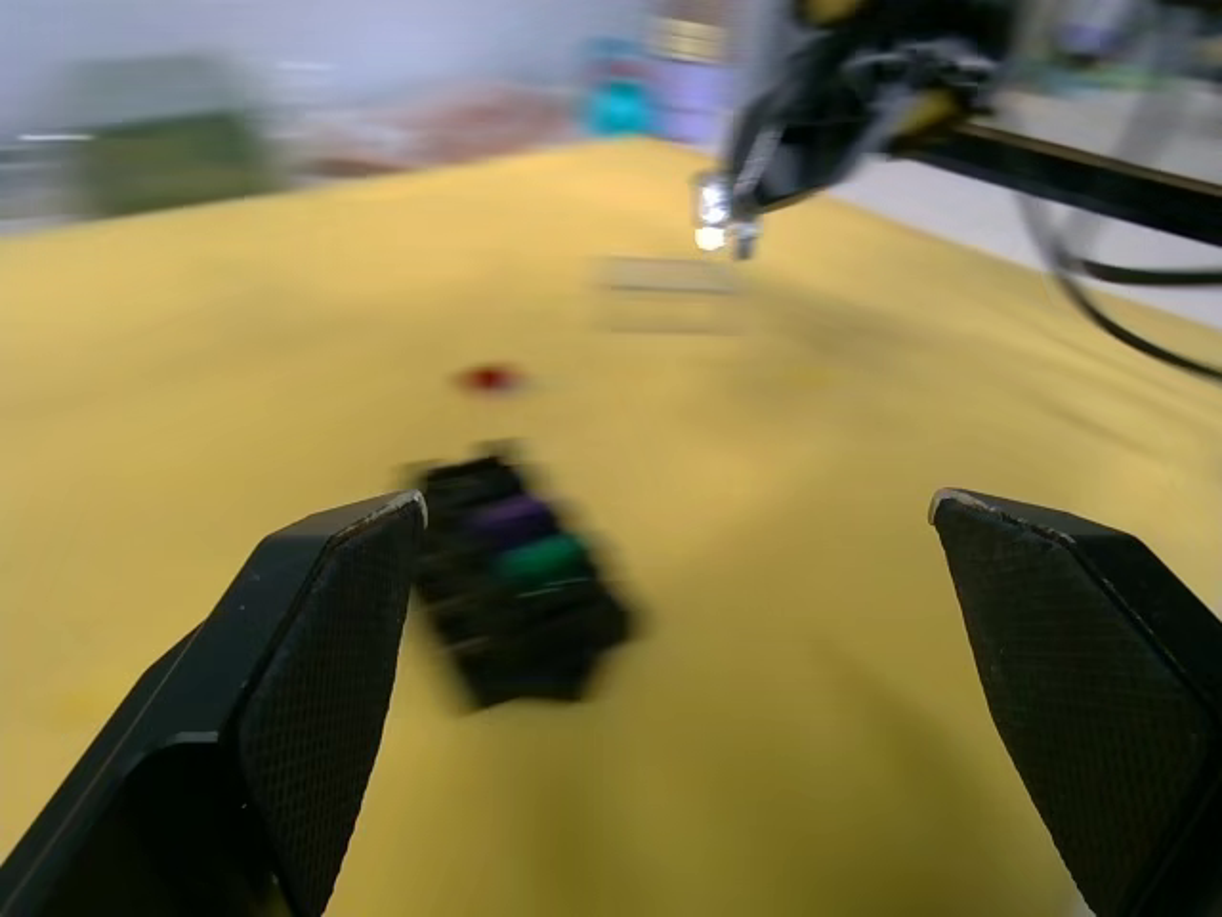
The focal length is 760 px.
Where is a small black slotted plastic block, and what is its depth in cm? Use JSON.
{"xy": [510, 595], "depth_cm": 18.6}
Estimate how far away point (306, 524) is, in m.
0.081
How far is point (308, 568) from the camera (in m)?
0.070
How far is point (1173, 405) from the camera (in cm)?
32.6
